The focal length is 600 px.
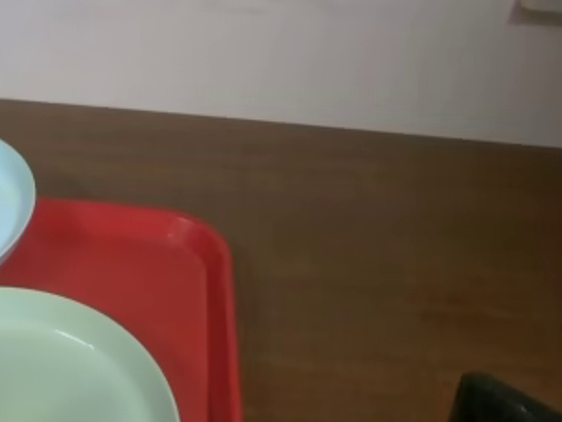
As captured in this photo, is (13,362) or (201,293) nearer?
(13,362)

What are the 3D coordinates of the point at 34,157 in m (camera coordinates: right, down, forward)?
(-0.211, -0.045, 0.484)

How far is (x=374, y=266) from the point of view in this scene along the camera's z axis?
0.45 metres

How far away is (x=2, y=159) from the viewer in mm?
395

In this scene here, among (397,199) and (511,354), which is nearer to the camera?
(511,354)

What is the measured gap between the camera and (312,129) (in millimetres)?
643

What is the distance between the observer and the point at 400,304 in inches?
16.36

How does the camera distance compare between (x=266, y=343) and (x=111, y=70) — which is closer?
(x=266, y=343)

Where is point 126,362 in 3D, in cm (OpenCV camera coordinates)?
(-7.8, 7.7, 29.8)

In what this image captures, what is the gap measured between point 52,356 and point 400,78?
0.47 meters

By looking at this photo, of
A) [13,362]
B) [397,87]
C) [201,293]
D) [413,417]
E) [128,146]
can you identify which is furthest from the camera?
[397,87]

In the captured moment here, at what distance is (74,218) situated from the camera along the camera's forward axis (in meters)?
0.40

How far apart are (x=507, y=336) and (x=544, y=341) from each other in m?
0.02

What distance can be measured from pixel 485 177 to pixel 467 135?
9.2 cm

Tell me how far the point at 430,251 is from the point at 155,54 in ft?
1.03

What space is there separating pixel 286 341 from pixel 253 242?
9.9cm

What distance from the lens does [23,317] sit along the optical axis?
0.31 m

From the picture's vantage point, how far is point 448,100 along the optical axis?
66.6 centimetres

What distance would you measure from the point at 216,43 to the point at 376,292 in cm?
30.2

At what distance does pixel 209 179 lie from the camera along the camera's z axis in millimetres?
511

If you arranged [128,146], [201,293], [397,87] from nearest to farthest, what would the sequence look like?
[201,293] < [128,146] < [397,87]

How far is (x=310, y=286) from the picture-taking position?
41.3 centimetres

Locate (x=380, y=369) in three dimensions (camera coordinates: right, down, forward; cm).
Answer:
(5.4, 8.9, 36.0)
